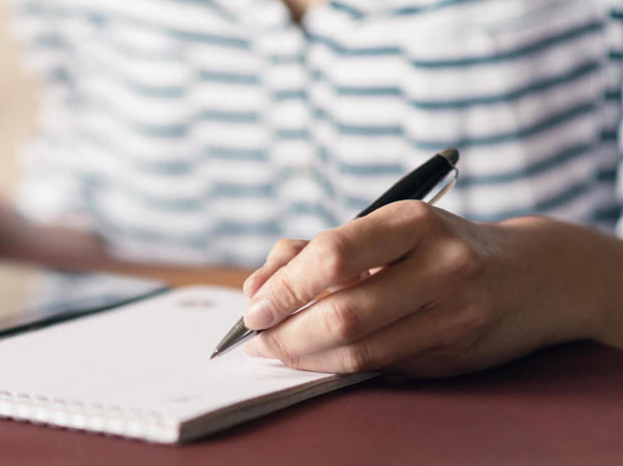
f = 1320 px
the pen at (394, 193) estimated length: 0.14 meters
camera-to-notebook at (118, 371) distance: 0.54 meters
